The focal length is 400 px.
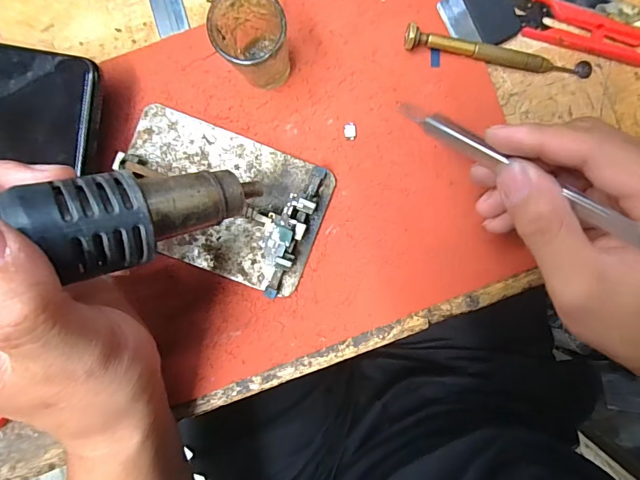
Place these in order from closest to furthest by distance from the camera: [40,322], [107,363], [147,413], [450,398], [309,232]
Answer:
1. [40,322]
2. [107,363]
3. [147,413]
4. [309,232]
5. [450,398]

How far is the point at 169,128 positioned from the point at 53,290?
13.6 centimetres

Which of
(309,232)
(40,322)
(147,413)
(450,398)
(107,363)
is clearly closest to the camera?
(40,322)

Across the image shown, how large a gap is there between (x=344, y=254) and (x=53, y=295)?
0.480ft

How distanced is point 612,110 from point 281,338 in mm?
250

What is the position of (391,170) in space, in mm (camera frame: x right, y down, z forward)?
(44, -42, 237)

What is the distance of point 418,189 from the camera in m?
0.236

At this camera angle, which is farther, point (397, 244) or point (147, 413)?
point (397, 244)

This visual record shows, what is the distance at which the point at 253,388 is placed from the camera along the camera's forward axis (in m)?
0.250

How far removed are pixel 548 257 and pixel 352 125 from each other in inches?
5.16

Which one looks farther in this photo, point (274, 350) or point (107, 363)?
point (274, 350)

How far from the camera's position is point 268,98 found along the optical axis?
0.240m

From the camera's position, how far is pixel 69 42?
0.809 ft

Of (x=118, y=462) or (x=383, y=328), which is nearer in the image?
(x=118, y=462)

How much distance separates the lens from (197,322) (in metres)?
0.245

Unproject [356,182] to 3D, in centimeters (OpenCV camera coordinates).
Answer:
(2.3, -3.5, 23.9)

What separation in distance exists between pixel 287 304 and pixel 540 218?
14.7cm

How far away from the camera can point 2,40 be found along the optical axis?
0.247 meters

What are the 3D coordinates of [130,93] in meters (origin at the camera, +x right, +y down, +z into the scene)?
(-0.109, -0.086, 0.243)

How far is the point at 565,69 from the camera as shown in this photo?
0.764 feet

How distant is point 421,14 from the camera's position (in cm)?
23.3

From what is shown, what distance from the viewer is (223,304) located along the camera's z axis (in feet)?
0.803

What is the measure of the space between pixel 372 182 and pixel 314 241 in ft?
0.165
